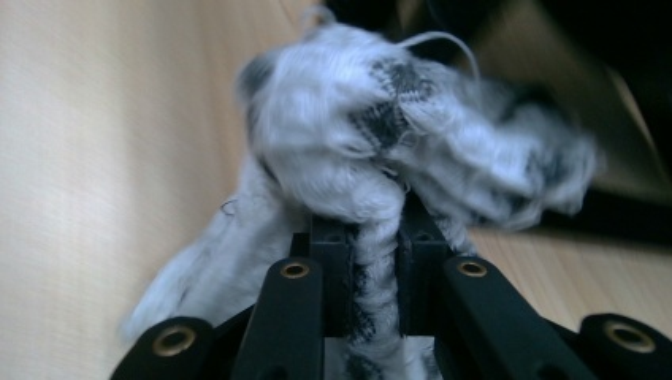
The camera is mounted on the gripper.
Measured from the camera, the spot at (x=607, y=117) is 21.9 cm away.
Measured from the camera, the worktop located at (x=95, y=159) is 11.1 cm away.
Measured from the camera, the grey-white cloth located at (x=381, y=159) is 8.2 cm away.
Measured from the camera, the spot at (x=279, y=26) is 16.2 cm away.
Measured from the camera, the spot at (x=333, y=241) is 7.7 cm away.
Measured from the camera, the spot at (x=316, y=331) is 5.4 cm away.
